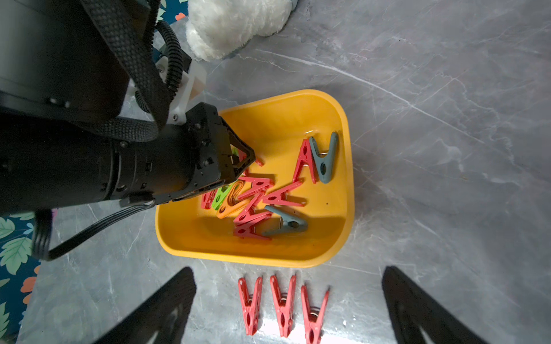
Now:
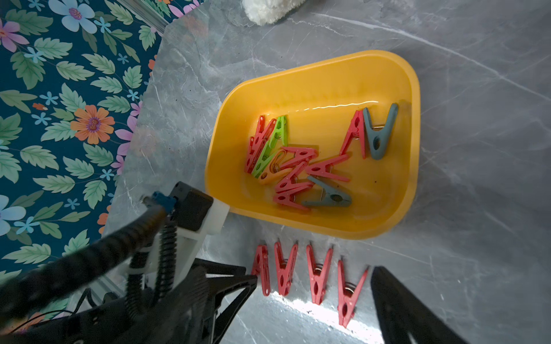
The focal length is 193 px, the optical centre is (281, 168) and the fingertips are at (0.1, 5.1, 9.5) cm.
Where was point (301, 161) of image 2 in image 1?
[258, 191]
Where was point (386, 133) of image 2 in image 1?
[330, 159]
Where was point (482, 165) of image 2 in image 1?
[408, 180]
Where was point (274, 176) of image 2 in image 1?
[233, 208]
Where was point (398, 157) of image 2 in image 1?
[343, 179]
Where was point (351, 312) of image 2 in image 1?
[317, 337]
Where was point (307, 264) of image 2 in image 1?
[272, 296]
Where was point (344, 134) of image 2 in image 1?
[295, 162]
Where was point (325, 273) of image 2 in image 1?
[290, 302]
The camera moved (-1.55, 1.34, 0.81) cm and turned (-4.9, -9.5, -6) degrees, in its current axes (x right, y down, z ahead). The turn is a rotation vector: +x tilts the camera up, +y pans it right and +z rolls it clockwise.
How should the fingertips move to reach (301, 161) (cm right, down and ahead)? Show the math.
Same point in image 1: (258, 191)
Lens distortion: small
With the camera's turn undone = (258, 191) rotated by (4.9, 9.5, 6) degrees = (289, 173)
Shift in x = 289 - 301 = -12 px
Pixels from centre = 289 - 281 = 8 px
Depth = (focal length * move right - pixels from centre * move ahead) / shift = (193 * (-1.55) - 8 * 0.81) / (-12) = (-299.15 - 6.48) / (-12) = -305.63 / (-12) = 25.5 cm
Right of the camera ≈ 2.5 cm
Down from the camera ≈ -0.8 cm
From the fingertips = (right, down, depth) - fingertips = (2.5, -0.8, 25.5) - (0.1, 5.1, 9.5) = (2.4, -5.9, 16.0) cm
Between the fingers? no
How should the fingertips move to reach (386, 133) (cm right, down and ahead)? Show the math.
Same point in image 1: (330, 159)
Lens distortion: small
With the camera's turn undone = (330, 159) rotated by (4.9, 9.5, 6) degrees = (368, 149)
Shift in x = 368 - 386 = -18 px
Pixels from centre = 368 - 281 = 87 px
Depth = (focal length * move right - pixels from centre * move ahead) / shift = (193 * (-1.55) - 87 * 0.81) / (-18) = (-299.15 - 70.47) / (-18) = -369.62 / (-18) = 20.5 cm
Right of the camera ≈ 11.1 cm
Down from the camera ≈ -3.4 cm
From the fingertips = (right, down, depth) - fingertips = (11.1, -3.4, 20.5) - (0.1, 5.1, 9.5) = (11.0, -8.5, 11.0) cm
Between the fingers? no
